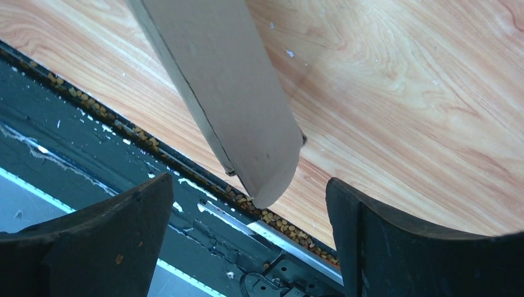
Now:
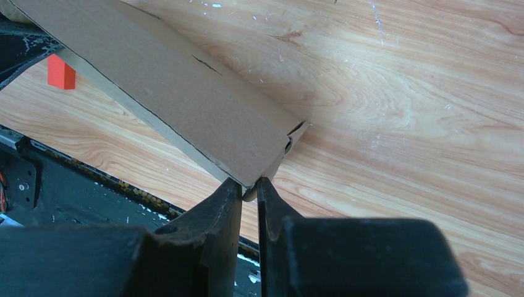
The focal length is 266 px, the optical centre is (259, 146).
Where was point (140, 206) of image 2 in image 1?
[79, 111]
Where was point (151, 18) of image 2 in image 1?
out of view
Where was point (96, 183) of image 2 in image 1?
[14, 69]
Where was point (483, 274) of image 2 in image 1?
hidden
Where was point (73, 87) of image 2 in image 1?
out of view
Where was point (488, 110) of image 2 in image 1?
[465, 94]
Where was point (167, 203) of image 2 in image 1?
[114, 114]
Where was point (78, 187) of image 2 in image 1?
out of view
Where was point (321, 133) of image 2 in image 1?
[313, 76]
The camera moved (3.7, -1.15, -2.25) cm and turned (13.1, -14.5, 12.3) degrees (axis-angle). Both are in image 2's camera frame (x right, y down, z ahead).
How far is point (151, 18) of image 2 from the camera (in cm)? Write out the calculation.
Same point in image 1: out of view, so can't triangulate
Depth ≈ 24.3 cm
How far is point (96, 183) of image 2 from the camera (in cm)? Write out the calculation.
Same point in image 1: (14, 69)
Lens distortion: small
With the camera's turn undone = (14, 69) rotated by (-13.1, 14.5, -12.3) degrees = (117, 176)
Disparity in x = 117 - 96 = 21 px
Pixels from centre = 117 - 259 = -142 px
Depth = (focal length * move right - pixels from centre * move ahead) / disparity = (266 * 3.7 - (-142) * (-2.25)) / 21 = (984.2 - 319.5) / 21 = 664.7 / 21 = 31.7 cm
